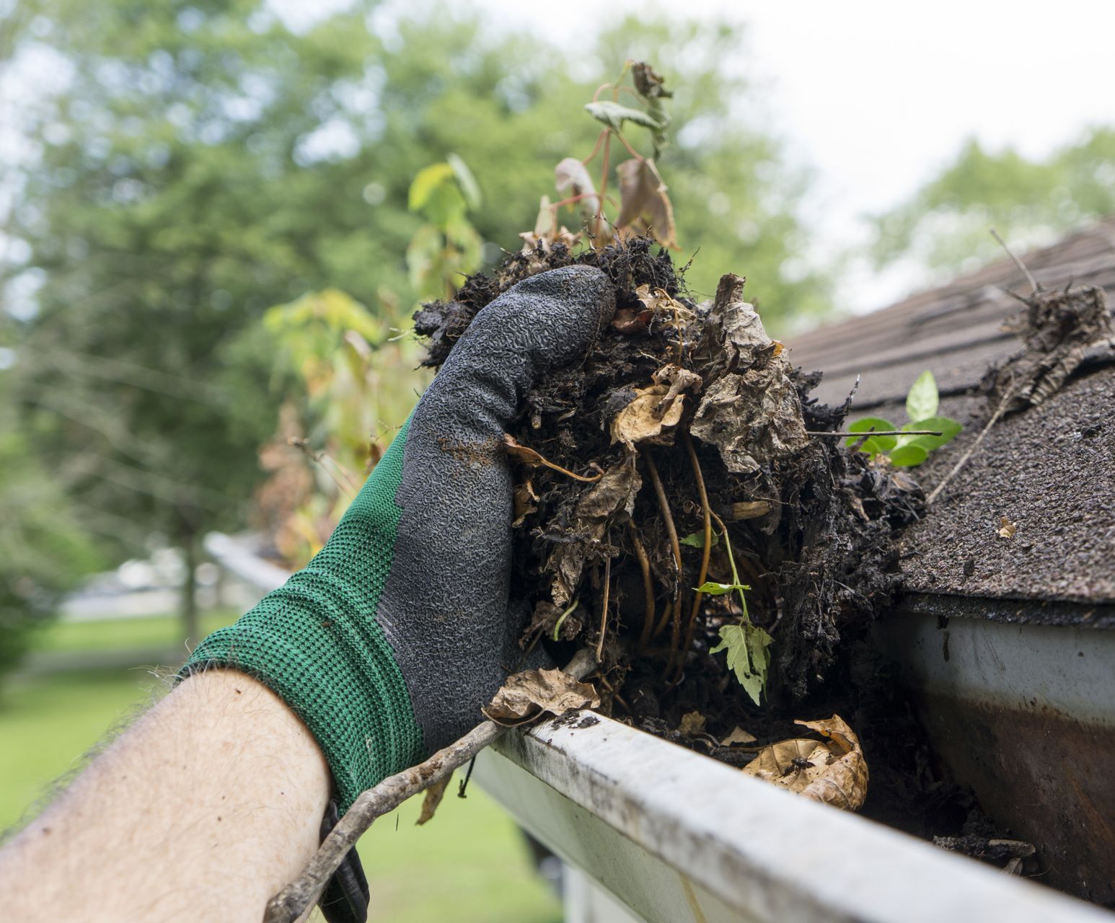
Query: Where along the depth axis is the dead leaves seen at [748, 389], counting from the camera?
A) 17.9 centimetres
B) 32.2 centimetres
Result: B
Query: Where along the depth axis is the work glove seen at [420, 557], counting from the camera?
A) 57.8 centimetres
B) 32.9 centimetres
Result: B
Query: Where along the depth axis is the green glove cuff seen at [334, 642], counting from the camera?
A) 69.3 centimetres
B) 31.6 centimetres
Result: B
